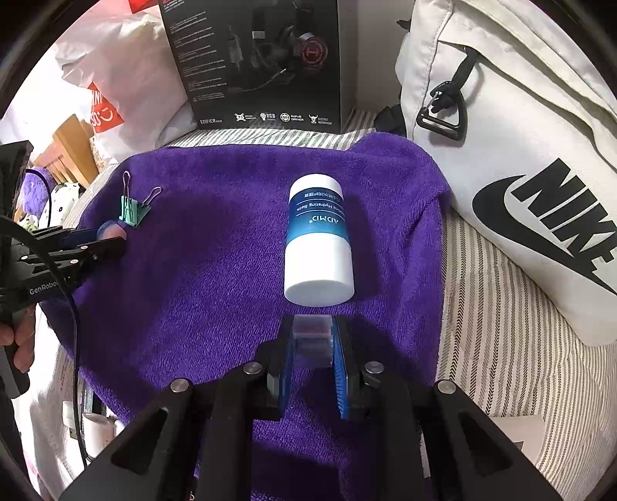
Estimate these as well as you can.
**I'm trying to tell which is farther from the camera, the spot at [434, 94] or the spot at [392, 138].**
the spot at [392, 138]

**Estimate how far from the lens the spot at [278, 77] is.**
19.3 cm

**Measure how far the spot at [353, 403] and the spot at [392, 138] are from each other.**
16.9 cm

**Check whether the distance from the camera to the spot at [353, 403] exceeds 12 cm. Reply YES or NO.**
NO

